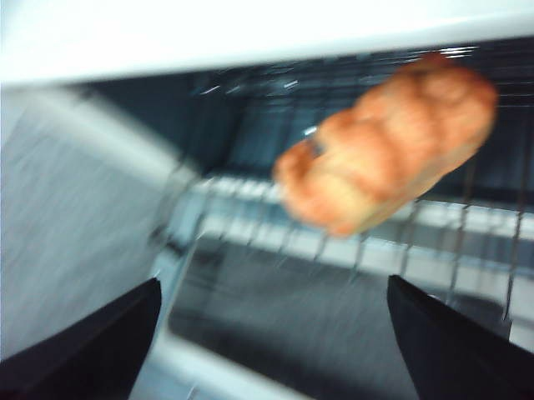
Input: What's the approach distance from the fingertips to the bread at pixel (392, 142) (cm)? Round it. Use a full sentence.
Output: The remaining forward travel before the fingers are even with the bread at pixel (392, 142) is 6 centimetres.
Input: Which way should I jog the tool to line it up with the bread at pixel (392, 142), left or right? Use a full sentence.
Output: To bring the tool in line with the bread at pixel (392, 142), nudge it right.
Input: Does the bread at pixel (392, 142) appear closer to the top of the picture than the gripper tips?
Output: Yes.
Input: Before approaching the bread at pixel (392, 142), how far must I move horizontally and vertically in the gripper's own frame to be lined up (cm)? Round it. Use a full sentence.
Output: In the end effector's frame, pointing the fingers straight at the bread at pixel (392, 142) calls for a shift of 5 centimetres to the right and 4 centimetres up.
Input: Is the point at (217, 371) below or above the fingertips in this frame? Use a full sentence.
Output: In the frame, the point at (217, 371) is below the fingertips.
